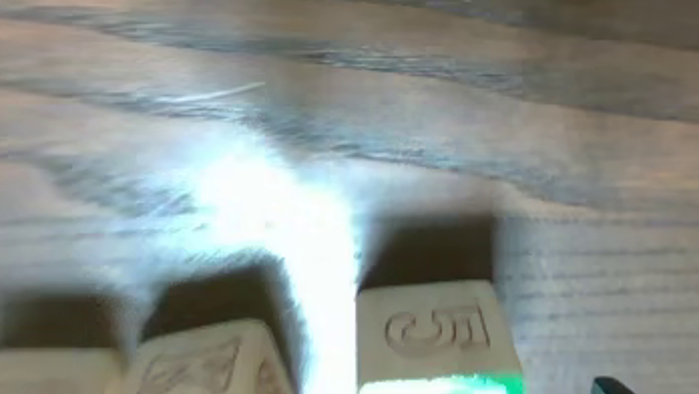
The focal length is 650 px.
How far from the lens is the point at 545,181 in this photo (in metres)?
0.130

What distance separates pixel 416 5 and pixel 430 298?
59 mm

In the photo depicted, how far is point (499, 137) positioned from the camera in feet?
0.414

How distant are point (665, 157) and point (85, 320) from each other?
128mm

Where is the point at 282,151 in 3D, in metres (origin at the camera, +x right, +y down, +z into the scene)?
(-0.013, -0.009, 0.128)

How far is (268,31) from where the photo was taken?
11.8 cm

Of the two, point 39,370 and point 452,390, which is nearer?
point 452,390

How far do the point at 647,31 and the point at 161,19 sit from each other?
88 mm

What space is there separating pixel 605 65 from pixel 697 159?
29 mm

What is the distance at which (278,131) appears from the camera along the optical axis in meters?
0.126

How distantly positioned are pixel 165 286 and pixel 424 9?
3.10 inches

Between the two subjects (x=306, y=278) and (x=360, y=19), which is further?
(x=306, y=278)

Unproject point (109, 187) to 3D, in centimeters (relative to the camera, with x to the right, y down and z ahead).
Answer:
(-4.7, -0.2, 13.2)

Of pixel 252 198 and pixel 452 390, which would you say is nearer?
pixel 452 390

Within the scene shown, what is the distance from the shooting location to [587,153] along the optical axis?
12.8cm

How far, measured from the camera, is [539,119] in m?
0.125

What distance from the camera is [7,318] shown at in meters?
0.146

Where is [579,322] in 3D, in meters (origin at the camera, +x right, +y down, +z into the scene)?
(0.052, 0.029, 0.145)

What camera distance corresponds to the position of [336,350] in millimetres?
149

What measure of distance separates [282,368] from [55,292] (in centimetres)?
5.1

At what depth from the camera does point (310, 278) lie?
0.461 feet
